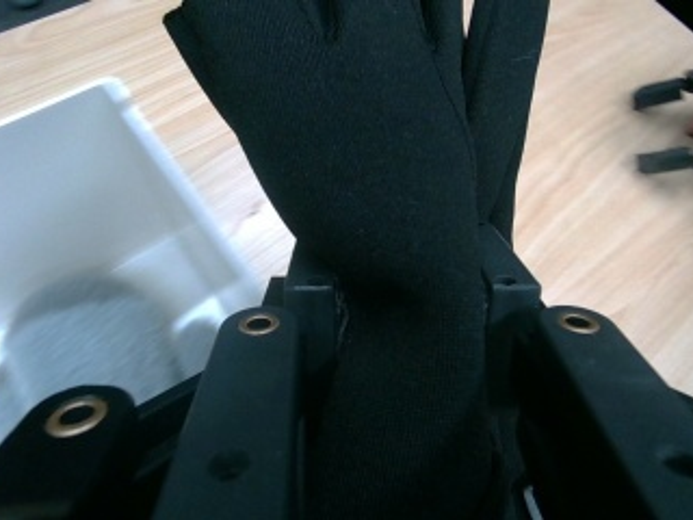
Distance of the white bin @ (35, 248) from the lens?
1. 7.4 centimetres
2. 13.7 centimetres
3. 25.4 centimetres
4. 4.0 centimetres

3.

Need to know how much deeper the grey cloth @ (87, 334) is than the spot at (481, 278).
1. 11.2 centimetres
2. 15.8 centimetres
3. 22.2 centimetres
4. 8.0 centimetres

2.

If you stretched a string from the spot at (48, 362) straight to the white bin @ (35, 248), how long would it be?
1. 6.3 centimetres
2. 12.6 centimetres
3. 3.1 centimetres
4. 1.5 centimetres

1.

The spot at (157, 330) is how far from the camera?
1. 26.2 centimetres
2. 12.2 centimetres

1.

I'm trying to figure out if the spot at (388, 358) or the spot at (48, 362) is closer to the camera. Which?
1. the spot at (48, 362)
2. the spot at (388, 358)

2.

The black glove @ (380, 183) is how far from the camera?
1. 13.6 centimetres
2. 8.6 centimetres

2.

Could you tell me how far apart the black glove @ (380, 183) and the spot at (157, 330) really are?
1. 21.5 centimetres
2. 42.4 centimetres

1.

Which one is less deep in the scene, the spot at (297, 29) or the spot at (5, 302)?
1. the spot at (5, 302)
2. the spot at (297, 29)

2.

